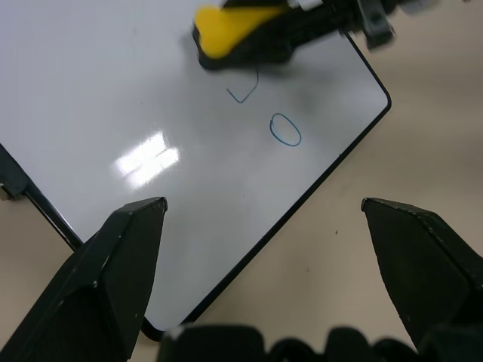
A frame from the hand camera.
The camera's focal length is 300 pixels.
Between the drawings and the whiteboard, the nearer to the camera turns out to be the whiteboard.
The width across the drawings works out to 2.7 cm.
